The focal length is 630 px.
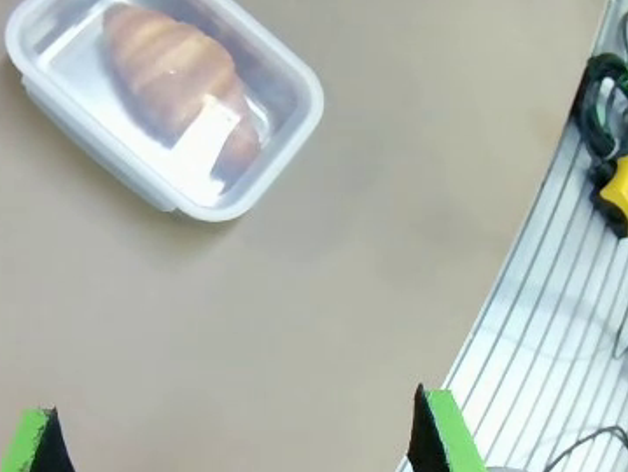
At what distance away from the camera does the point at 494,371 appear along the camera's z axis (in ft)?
2.106

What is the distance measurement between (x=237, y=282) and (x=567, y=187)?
49.1 cm

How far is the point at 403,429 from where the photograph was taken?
0.465 metres

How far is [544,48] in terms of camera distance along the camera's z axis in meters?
0.615

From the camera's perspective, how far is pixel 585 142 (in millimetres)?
777

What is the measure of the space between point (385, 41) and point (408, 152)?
0.102m

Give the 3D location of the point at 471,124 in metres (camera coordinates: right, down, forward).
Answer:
(0.142, -0.099, 0.549)

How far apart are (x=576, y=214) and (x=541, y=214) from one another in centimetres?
5.9

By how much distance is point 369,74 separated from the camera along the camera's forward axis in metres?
0.514

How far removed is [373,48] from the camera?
521 mm

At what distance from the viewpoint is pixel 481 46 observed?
575 mm

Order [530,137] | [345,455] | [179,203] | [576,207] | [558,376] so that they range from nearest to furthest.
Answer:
[179,203] < [345,455] < [530,137] < [558,376] < [576,207]

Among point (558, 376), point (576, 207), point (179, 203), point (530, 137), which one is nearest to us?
point (179, 203)

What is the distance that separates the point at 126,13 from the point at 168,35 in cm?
3.6

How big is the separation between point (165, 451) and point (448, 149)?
1.098ft

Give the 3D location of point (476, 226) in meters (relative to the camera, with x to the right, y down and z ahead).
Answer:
(0.139, -0.009, 0.529)

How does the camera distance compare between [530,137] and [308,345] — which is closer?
[308,345]

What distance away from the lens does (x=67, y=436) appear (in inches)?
14.50

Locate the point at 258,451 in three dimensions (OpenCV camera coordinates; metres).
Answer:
(-0.037, 0.149, 0.417)

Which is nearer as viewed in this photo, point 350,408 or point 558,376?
point 350,408

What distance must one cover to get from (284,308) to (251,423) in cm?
8.5

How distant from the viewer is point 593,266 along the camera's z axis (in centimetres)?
73.4

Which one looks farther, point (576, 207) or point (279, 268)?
point (576, 207)
